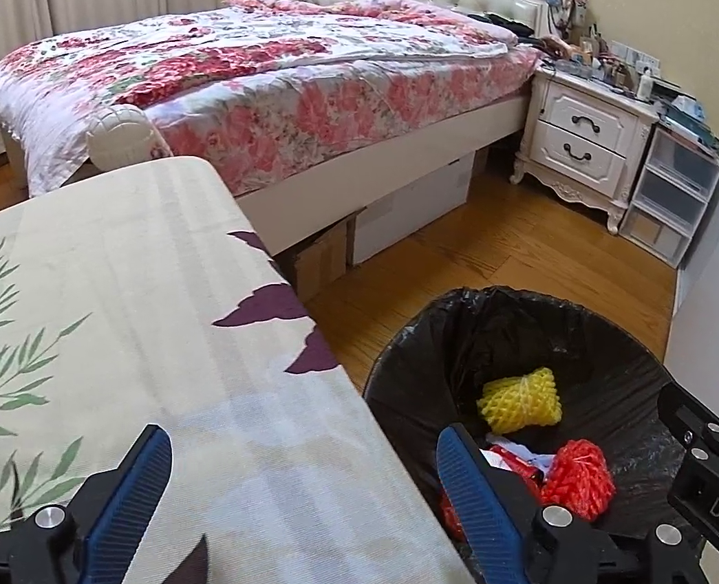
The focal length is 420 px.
Q1. What is the depth value of the spot at (576, 403)?
A1. 33.3 cm

Q2. What is the depth value of the spot at (413, 166)?
A2. 113.4 cm

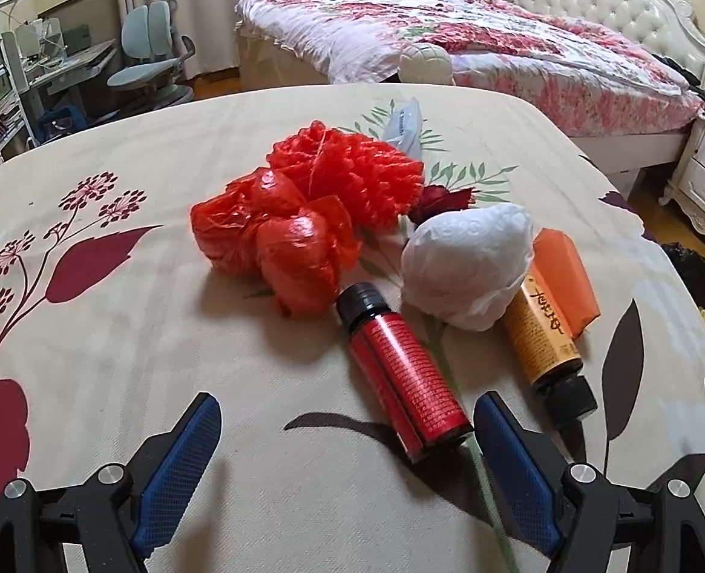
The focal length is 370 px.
Q3. What is the depth value of the spot at (100, 266)?
A3. 18.4 cm

Q4. What is the depth value of the spot at (417, 438)?
A4. 11.1 cm

